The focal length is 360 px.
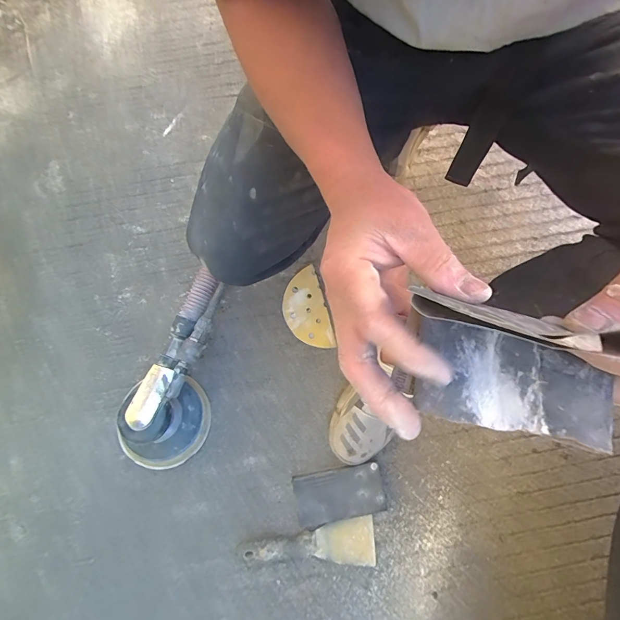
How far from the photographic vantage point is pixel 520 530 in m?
0.528

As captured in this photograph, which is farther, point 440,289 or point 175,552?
point 175,552

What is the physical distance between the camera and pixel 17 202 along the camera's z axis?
0.618m

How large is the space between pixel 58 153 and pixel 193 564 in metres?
0.746

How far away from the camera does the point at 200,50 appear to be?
0.744 metres

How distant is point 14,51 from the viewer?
814 mm

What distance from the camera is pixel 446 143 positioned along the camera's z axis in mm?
681

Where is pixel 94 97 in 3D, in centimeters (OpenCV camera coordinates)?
(-43.0, -42.3, 71.2)

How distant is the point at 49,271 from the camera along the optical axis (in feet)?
1.984

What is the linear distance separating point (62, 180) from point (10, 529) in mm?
572

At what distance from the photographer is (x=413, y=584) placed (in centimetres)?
51.5

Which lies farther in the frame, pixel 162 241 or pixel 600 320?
pixel 162 241

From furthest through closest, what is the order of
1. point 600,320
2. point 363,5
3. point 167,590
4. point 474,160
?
point 167,590 → point 474,160 → point 363,5 → point 600,320

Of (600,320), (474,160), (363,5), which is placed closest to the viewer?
(600,320)

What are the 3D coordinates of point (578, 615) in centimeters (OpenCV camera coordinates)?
(37.8, 43.0, 50.4)

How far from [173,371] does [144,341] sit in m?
0.117

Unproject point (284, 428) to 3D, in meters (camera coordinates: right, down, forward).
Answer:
(-0.041, 0.187, 0.565)

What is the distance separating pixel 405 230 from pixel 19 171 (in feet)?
2.431

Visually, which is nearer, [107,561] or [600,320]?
[600,320]

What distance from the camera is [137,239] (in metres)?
0.629

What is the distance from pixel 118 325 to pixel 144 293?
0.067 m

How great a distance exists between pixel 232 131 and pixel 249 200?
0.259 feet

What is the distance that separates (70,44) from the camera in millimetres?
732
